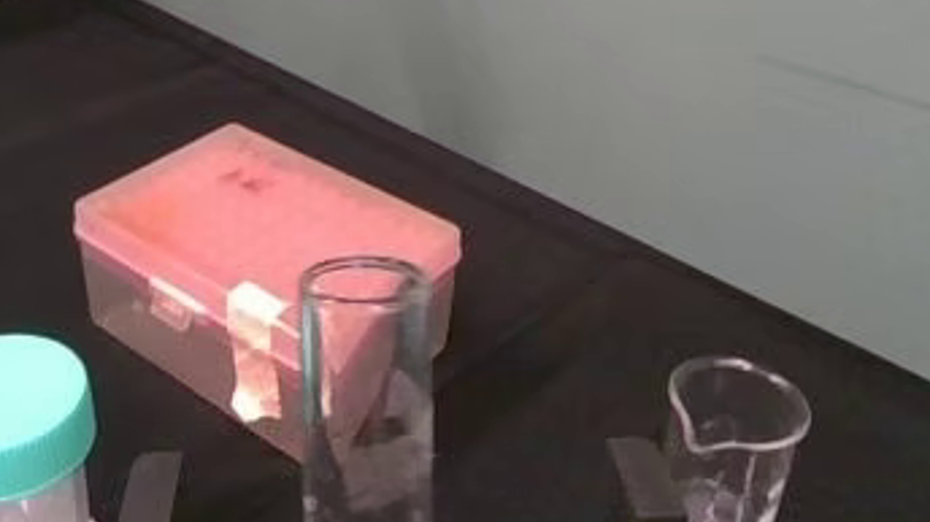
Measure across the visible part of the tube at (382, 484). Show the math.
Physical span ≈ 1.8 cm
Endpoints: (301, 484), (431, 484)
Span in the image = 431 − 301 = 130 px
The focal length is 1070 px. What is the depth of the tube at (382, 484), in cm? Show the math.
Distance from the camera = focal length × physical span / span in the image = 1070 × 1.8 / 130 = 14.8 cm
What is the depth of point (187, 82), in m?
0.586
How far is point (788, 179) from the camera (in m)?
0.712
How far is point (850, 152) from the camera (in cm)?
67.2
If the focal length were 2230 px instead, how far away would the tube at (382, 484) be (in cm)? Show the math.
Distance from the camera = focal length × physical span / span in the image = 2230 × 1.8 / 130 = 30.9 cm
